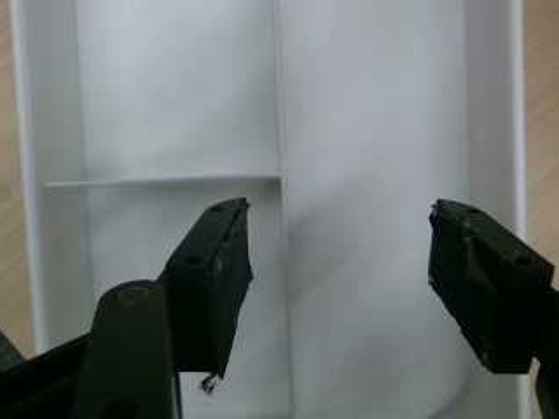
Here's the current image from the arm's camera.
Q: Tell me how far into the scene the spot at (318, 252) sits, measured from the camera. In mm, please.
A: ~149mm
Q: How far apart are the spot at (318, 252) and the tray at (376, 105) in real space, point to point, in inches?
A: ~2.4in
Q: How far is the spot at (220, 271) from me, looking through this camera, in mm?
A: ~80mm
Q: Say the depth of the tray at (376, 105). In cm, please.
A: ~14.6cm
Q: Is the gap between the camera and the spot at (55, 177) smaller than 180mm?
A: yes
